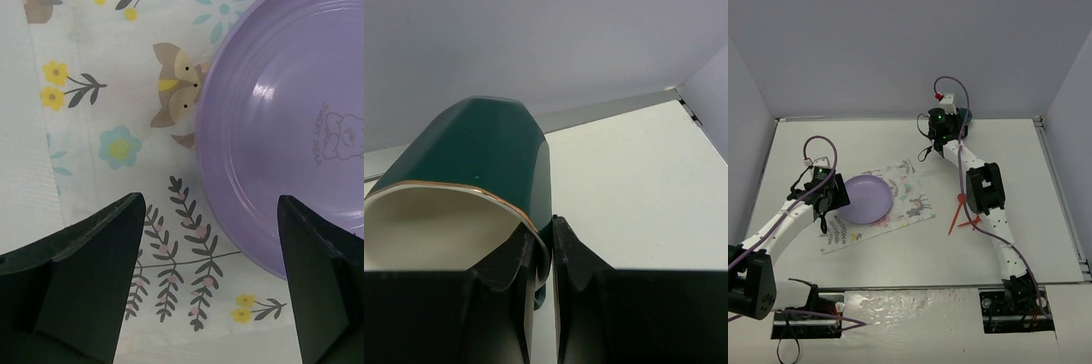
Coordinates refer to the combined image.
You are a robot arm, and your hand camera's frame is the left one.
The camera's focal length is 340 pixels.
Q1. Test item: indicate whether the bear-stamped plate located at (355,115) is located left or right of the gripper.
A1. It's right for the bear-stamped plate located at (355,115).

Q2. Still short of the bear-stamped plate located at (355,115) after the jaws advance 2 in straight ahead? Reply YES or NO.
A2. YES

